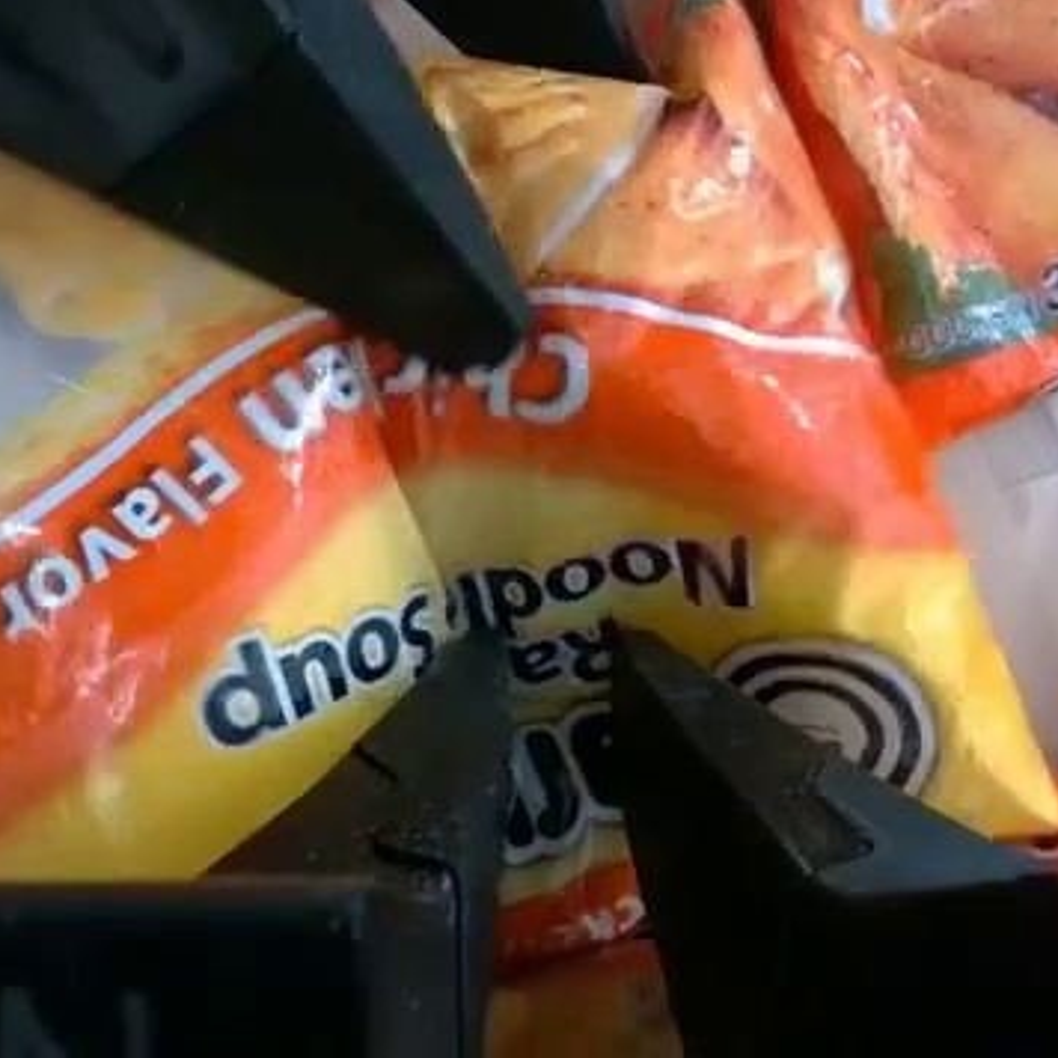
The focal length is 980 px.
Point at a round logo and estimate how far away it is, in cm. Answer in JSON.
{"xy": [833, 685], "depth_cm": 10.0}
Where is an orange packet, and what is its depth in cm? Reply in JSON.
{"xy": [1038, 123], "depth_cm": 12.2}
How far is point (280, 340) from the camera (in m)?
0.10
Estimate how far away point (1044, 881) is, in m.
0.04
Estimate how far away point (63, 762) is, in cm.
9.1
